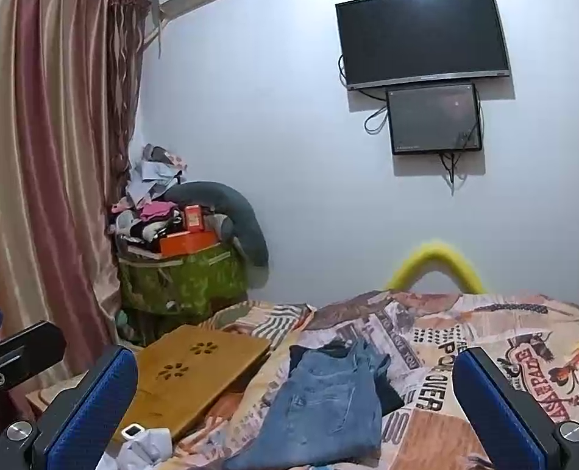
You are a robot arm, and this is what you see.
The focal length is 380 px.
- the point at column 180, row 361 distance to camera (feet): 3.1
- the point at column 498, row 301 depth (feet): 2.8
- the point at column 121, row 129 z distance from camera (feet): 6.7
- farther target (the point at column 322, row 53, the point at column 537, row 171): point at column 322, row 53
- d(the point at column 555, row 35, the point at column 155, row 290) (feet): 7.4
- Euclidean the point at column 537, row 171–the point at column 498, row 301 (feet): 2.8
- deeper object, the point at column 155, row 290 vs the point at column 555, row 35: point at column 155, row 290
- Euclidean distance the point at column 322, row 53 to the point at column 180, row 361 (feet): 4.9
